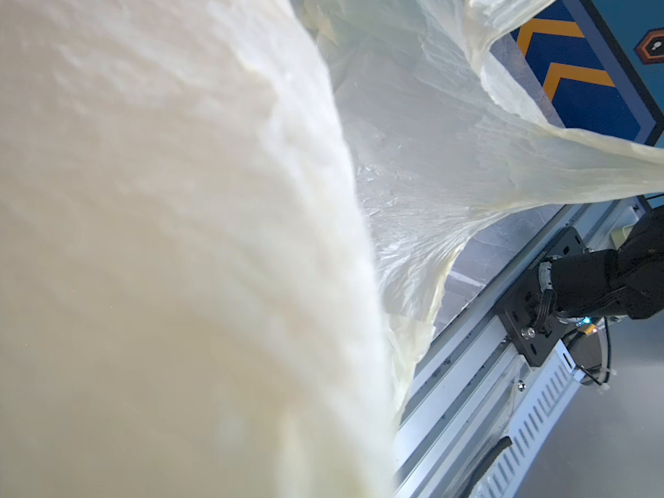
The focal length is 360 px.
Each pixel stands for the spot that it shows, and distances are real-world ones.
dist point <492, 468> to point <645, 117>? Approx. 550 mm
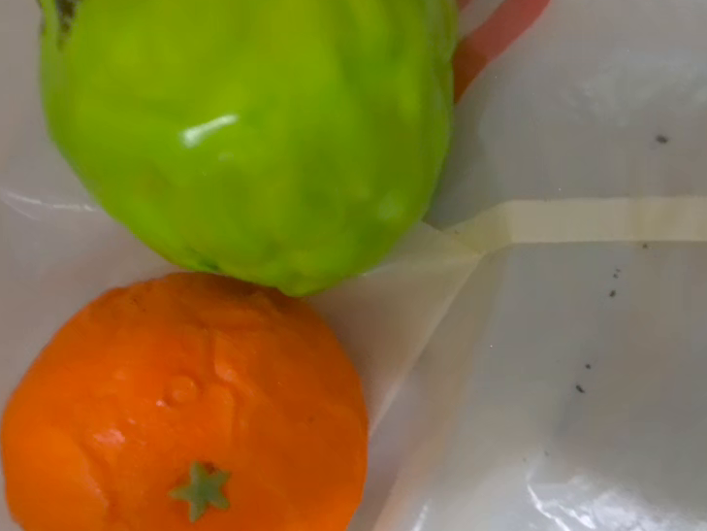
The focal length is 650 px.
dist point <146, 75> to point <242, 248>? Approx. 30 mm
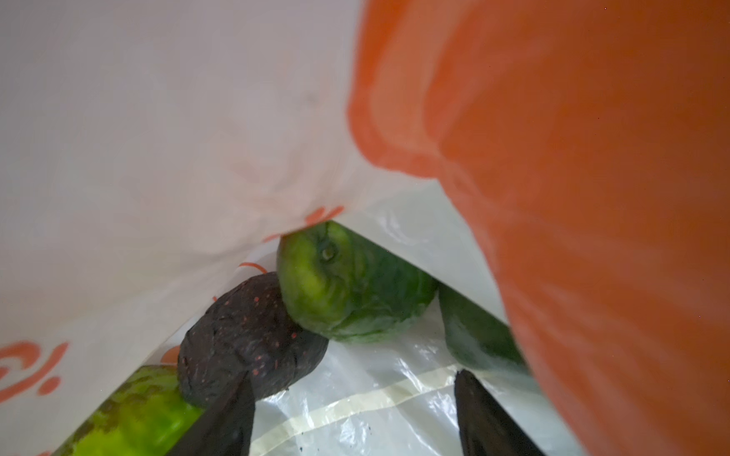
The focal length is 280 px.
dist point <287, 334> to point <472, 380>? Approx. 73 mm
